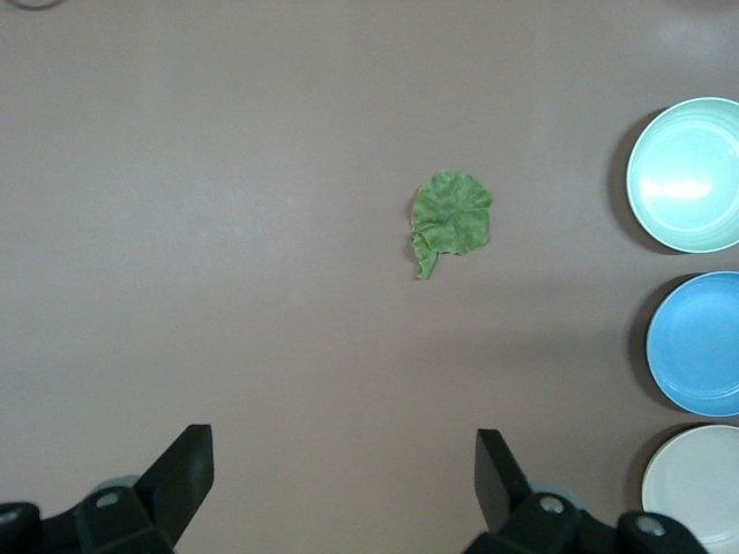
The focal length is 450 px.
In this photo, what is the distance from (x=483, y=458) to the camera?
0.139 metres

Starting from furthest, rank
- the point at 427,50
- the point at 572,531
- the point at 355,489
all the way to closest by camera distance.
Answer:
the point at 355,489
the point at 427,50
the point at 572,531

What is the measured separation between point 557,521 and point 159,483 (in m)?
0.098

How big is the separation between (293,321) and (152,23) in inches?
17.33

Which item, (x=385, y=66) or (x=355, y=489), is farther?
(x=355, y=489)

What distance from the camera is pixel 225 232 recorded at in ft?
2.001

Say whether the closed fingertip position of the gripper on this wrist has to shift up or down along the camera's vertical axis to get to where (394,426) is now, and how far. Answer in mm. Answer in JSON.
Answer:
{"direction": "down", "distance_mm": 140}

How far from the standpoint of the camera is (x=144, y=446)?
0.632 meters

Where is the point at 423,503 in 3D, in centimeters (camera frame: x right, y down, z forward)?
(7.1, 31.6, 63.4)

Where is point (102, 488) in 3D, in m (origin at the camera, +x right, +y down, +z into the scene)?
(-0.066, 0.050, 0.108)

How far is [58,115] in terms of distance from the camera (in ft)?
1.969

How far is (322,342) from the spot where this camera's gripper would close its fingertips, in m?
0.460

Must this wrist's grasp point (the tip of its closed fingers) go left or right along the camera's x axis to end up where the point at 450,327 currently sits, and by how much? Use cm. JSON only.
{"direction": "right", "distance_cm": 11.7}

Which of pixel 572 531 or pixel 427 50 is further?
pixel 427 50

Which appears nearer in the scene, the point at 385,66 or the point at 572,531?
the point at 572,531

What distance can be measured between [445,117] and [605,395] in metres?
0.443

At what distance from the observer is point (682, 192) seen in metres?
0.593

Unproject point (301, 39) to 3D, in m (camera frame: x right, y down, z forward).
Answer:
(-0.095, -0.322, 0.590)

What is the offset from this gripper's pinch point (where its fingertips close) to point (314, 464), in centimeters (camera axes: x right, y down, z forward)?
(-7.2, 19.6, 46.7)

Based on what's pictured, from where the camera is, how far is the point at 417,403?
0.624 metres

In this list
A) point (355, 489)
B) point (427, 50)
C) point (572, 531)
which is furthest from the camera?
point (355, 489)

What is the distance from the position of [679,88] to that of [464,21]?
299 mm

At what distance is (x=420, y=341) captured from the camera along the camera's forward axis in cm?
61.8

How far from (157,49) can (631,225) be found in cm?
68.0

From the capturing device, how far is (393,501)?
63.4 cm

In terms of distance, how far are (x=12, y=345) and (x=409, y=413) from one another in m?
0.566

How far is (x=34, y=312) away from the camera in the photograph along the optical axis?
24.40 inches
